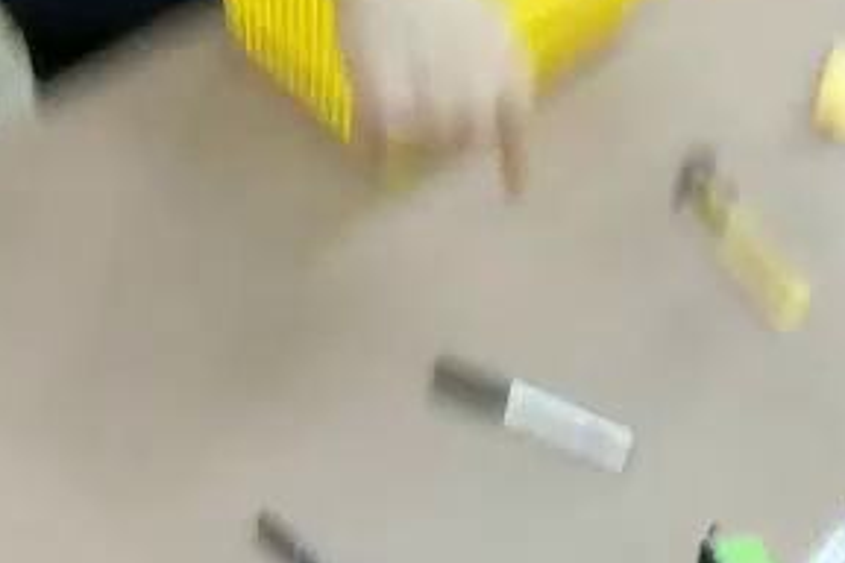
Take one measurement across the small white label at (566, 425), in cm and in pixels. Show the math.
Actual size ~ 8.6 cm
Endpoints: (510, 400), (630, 454)
Size in pixels = sqrt((630 - 510)**2 + (454 - 400)**2) = 132 px
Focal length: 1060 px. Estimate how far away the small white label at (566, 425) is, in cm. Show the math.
Distance from the camera = focal length * actual size / size in pixels = 1060 * 8.6 / 132 = 69.1 cm
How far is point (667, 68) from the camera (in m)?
0.835
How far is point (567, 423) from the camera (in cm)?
65.9
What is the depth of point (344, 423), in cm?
64.4
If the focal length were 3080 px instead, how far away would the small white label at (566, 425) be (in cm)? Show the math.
Distance from the camera = focal length * actual size / size in pixels = 3080 * 8.6 / 132 = 200.7 cm
